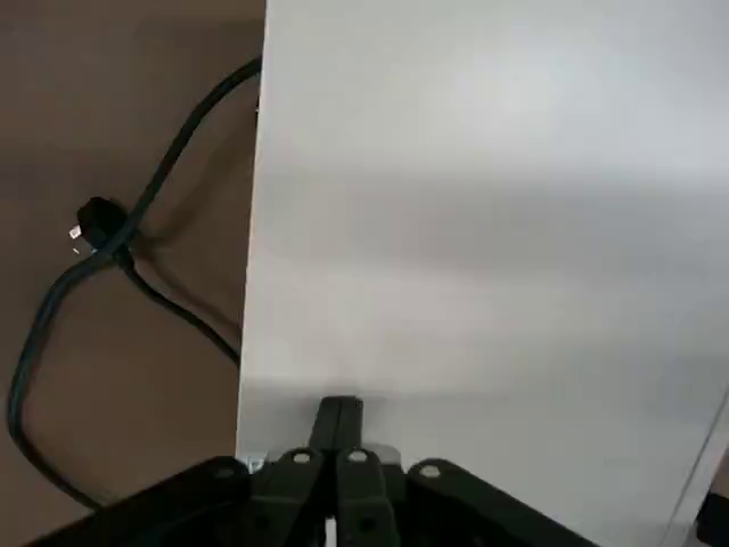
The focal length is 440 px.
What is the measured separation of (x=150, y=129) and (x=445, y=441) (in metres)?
0.290

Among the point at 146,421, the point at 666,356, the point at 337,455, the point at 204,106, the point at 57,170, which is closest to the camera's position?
the point at 337,455

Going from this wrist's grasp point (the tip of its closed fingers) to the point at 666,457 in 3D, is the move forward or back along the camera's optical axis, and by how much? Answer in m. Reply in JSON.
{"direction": "forward", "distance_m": 0.024}

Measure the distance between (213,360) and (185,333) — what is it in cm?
3.3

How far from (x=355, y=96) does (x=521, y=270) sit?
7.5 cm

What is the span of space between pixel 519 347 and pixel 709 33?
108 mm

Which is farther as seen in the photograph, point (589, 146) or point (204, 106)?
point (204, 106)

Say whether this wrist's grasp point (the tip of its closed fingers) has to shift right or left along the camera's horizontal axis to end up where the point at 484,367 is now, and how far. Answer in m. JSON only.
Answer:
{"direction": "right", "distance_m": 0.050}

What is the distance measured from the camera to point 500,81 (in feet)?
0.413

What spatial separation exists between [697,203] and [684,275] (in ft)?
0.082

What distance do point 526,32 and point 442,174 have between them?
45 mm

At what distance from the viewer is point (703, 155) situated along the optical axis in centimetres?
13.9

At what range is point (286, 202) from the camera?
131mm

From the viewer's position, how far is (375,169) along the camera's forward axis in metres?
0.130

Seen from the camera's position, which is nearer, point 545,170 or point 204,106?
point 545,170

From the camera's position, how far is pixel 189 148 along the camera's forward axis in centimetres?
32.1

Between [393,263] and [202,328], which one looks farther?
[202,328]

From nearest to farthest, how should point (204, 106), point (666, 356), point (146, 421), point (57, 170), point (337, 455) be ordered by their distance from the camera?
1. point (337, 455)
2. point (666, 356)
3. point (204, 106)
4. point (57, 170)
5. point (146, 421)

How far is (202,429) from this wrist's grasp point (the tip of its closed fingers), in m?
0.282

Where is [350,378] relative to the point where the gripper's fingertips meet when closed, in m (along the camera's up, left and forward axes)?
(0.017, -0.003, -0.005)

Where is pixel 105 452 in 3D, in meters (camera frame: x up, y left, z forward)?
(-0.154, 0.232, 0.390)

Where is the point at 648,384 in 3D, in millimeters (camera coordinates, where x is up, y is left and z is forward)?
(-40, -107, 166)

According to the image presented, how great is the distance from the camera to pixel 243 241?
1.124ft

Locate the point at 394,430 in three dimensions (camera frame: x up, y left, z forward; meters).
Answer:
(-0.054, -0.010, 0.159)

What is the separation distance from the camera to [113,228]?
1.030ft

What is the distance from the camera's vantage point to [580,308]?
0.151 metres

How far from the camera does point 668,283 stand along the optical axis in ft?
0.499
